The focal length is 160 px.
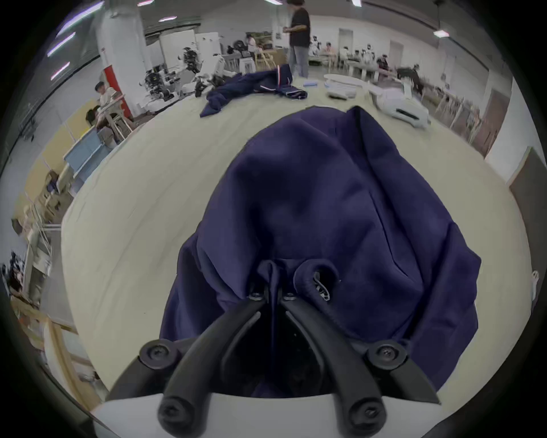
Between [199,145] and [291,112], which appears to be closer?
[199,145]

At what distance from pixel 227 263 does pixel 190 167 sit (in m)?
0.204

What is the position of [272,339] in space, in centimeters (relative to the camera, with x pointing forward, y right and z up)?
(7.9, -0.1, -7.1)

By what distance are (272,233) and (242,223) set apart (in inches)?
1.02

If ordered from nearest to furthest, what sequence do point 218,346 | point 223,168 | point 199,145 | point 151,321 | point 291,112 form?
point 218,346 < point 151,321 < point 223,168 < point 199,145 < point 291,112

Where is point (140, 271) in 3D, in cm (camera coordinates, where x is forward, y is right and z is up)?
(14.4, -15.8, -6.1)

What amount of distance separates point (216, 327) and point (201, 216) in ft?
0.456

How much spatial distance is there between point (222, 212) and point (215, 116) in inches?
14.52

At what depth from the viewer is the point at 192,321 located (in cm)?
10.3

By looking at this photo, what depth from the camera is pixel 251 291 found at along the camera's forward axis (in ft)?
0.300

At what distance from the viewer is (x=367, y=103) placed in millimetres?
362

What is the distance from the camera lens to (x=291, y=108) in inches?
12.73

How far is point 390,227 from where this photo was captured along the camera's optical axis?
0.139 m

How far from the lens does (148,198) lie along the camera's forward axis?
205 millimetres

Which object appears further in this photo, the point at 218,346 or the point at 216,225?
the point at 216,225

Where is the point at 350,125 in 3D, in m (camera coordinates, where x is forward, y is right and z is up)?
(0.134, 0.078, 0.096)

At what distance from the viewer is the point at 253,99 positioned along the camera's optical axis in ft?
1.255

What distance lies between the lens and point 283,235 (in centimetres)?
11.5

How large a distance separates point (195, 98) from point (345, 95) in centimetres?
61.8

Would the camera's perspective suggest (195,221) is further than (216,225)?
Yes

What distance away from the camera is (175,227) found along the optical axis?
17.1cm

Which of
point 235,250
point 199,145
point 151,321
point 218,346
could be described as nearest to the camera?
point 218,346

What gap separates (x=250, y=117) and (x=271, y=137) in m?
0.263
